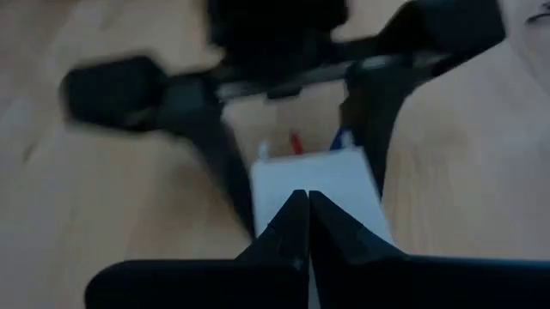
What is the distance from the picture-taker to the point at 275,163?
13.0 cm

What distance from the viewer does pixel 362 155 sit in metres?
0.126

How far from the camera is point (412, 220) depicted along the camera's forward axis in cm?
15.6

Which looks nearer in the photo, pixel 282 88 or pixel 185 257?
pixel 282 88

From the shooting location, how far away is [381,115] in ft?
0.422

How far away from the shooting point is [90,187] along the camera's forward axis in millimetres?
181

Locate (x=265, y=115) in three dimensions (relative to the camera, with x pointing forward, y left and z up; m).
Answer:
(0.201, 0.009, 0.029)

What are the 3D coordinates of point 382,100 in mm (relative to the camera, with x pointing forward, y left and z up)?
(125, -47, 24)

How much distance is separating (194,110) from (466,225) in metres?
0.154

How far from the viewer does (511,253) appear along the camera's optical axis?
14.3 cm

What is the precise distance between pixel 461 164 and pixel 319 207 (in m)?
0.131

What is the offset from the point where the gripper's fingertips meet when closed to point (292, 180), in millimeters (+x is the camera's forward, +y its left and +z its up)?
(13, 4, 7)

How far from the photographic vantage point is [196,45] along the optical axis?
0.249 meters

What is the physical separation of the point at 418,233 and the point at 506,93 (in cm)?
12.9

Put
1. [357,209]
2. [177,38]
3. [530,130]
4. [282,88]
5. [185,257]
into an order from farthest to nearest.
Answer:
[177,38] → [530,130] → [185,257] → [282,88] → [357,209]

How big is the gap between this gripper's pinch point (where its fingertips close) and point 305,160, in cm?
2.5

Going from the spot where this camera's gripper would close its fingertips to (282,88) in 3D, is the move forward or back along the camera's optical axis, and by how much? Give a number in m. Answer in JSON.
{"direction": "forward", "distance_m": 0.025}

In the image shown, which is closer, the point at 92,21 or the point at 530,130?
the point at 530,130

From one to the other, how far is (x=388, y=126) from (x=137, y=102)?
110 mm

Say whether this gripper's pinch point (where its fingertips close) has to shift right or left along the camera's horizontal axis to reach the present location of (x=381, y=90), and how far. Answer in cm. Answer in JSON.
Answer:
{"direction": "right", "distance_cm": 3.6}

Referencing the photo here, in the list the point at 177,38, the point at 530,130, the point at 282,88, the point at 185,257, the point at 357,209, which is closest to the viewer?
the point at 357,209

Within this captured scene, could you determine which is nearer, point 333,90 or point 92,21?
point 333,90

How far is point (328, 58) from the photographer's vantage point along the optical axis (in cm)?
12.9

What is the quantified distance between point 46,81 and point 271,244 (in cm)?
27.5

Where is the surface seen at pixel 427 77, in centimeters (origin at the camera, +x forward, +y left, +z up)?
(12.4, -6.7, 3.5)

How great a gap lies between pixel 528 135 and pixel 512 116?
0.016 metres

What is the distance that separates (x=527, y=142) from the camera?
0.575ft
